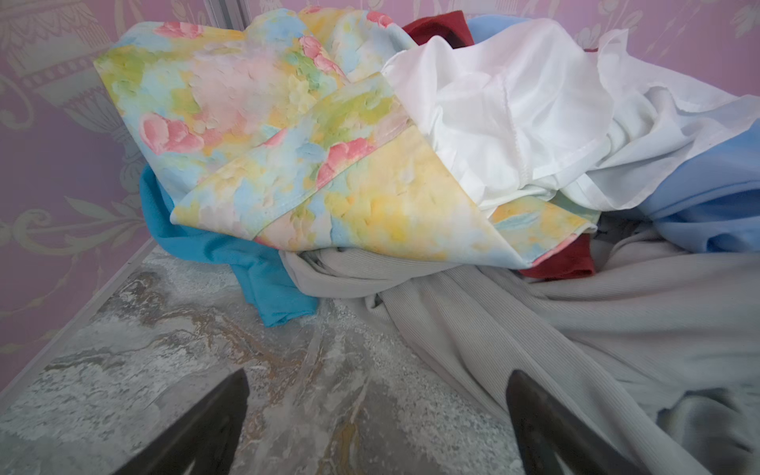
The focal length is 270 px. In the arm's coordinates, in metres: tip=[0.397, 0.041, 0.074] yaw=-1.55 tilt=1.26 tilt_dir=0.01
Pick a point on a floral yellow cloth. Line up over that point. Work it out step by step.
Floral yellow cloth: pixel (291, 157)
Going straight down, the gripper lands at: (374, 431)
Error right in the picture ≈ -0.052 m
Error up in the picture ≈ 0.124 m
Picture right, in the arm's axes = (cos(yaw), sin(yaw)) = (cos(-1.55), sin(-1.55)) = (0.021, -1.000)
Picture up, in the arm's axes = (-sin(yaw), cos(yaw)) = (1.000, 0.021)
Move = error right * picture right + error up * picture up = -0.052 * (0.021, -1.000) + 0.124 * (1.000, 0.021) = (0.123, 0.055) m
Goal = tip + move = (0.397, 0.041) + (0.123, 0.055) = (0.520, 0.096) m
Length of the move = sqrt(0.123^2 + 0.055^2) = 0.135 m
Lined up before moving (within 0.02 m)? 0.135 >= 0.02, so no
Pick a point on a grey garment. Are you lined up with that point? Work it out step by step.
Grey garment: pixel (645, 332)
Going straight down, the gripper lands at: (374, 431)
Error right in the picture ≈ 0.122 m
Error up in the picture ≈ 0.023 m
Picture right, in the arm's axes = (cos(yaw), sin(yaw)) = (cos(-1.55), sin(-1.55)) = (0.021, -1.000)
Picture up, in the arm's axes = (-sin(yaw), cos(yaw)) = (1.000, 0.021)
Move = error right * picture right + error up * picture up = 0.122 * (0.021, -1.000) + 0.023 * (1.000, 0.021) = (0.026, -0.122) m
Goal = tip + move = (0.397, 0.041) + (0.026, -0.122) = (0.423, -0.081) m
Length of the move = sqrt(0.026^2 + (-0.122)^2) = 0.125 m
Lined up (within 0.02 m)? 0.125 >= 0.02, so no
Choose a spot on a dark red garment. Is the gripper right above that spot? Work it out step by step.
Dark red garment: pixel (447, 25)
Going straight down, the gripper lands at: (374, 431)
Error right in the picture ≈ 0.065 m
Error up in the picture ≈ 0.251 m
Picture right, in the arm's axes = (cos(yaw), sin(yaw)) = (cos(-1.55), sin(-1.55)) = (0.021, -1.000)
Picture up, in the arm's axes = (-sin(yaw), cos(yaw)) = (1.000, 0.021)
Move = error right * picture right + error up * picture up = 0.065 * (0.021, -1.000) + 0.251 * (1.000, 0.021) = (0.252, -0.060) m
Goal = tip + move = (0.397, 0.041) + (0.252, -0.060) = (0.649, -0.019) m
Length of the move = sqrt(0.252^2 + (-0.060)^2) = 0.259 m
Lined up (within 0.02 m)? 0.259 >= 0.02, so no
